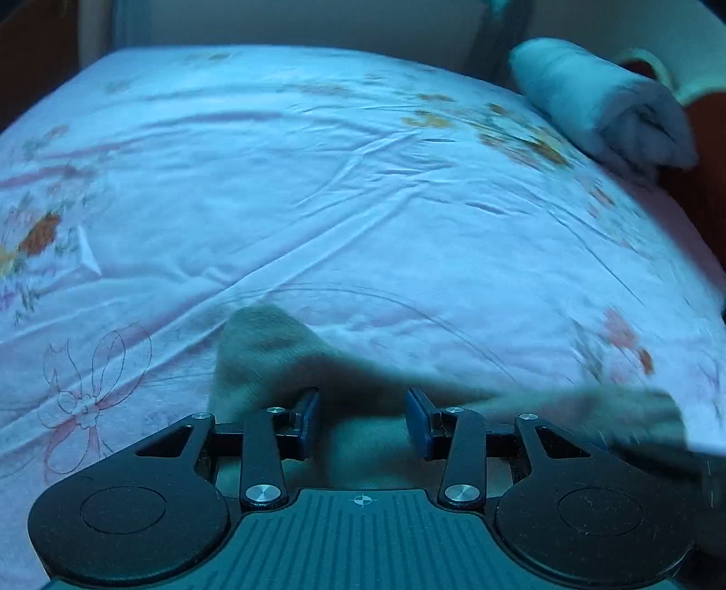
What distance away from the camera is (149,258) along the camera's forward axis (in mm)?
226

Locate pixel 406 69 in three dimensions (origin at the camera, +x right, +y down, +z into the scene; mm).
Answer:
(120, -669, 754)

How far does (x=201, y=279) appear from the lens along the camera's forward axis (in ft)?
0.725

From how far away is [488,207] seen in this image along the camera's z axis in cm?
35.4

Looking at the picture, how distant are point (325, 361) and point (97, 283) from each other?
207mm

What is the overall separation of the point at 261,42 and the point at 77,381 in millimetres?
1516

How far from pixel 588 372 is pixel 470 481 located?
24.4 cm

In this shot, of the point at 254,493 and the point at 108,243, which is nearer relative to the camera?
the point at 254,493

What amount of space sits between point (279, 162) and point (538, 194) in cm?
34.5

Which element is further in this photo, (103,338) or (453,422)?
(103,338)

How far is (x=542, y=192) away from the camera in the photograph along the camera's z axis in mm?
418

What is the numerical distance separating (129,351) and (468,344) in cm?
23.0

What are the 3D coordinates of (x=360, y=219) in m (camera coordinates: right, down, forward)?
(-0.002, -0.081, 0.289)

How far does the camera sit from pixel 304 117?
402 millimetres

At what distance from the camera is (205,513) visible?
51 millimetres

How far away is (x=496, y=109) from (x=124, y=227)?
2.686 feet

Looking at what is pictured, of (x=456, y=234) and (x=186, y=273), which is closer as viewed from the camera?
(x=186, y=273)

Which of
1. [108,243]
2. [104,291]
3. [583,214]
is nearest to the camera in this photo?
[104,291]

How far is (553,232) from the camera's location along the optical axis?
1.171ft

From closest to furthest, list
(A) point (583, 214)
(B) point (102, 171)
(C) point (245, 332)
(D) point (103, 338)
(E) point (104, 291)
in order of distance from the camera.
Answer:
(C) point (245, 332), (D) point (103, 338), (E) point (104, 291), (B) point (102, 171), (A) point (583, 214)

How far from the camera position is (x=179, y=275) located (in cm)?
22.0

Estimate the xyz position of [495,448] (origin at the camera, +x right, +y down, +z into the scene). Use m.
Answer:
(0.039, 0.040, 0.088)

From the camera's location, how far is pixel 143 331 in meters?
0.187
